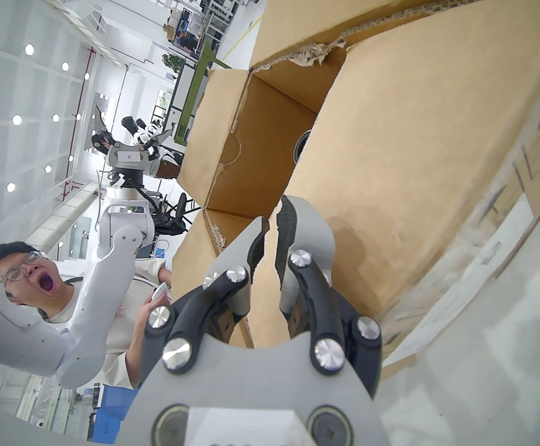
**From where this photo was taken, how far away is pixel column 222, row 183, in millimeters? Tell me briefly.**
Relative to the camera, pixel column 222, row 183 sits at a depth of 346 millimeters.

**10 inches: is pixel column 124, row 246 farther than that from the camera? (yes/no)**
yes

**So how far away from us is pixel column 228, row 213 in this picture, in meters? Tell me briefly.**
Pixel column 228, row 213 lies at roughly 0.374 meters from the camera.

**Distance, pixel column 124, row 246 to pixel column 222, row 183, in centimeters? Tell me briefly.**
The distance from pixel column 124, row 246 to pixel column 222, row 183 is 23.6 centimeters.

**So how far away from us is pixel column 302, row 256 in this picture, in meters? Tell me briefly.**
In this image, the depth of pixel column 302, row 256 is roughly 0.083 meters.

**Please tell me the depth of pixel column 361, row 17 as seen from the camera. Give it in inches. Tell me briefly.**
Relative to the camera, pixel column 361, row 17 sits at a depth of 4.3 inches.

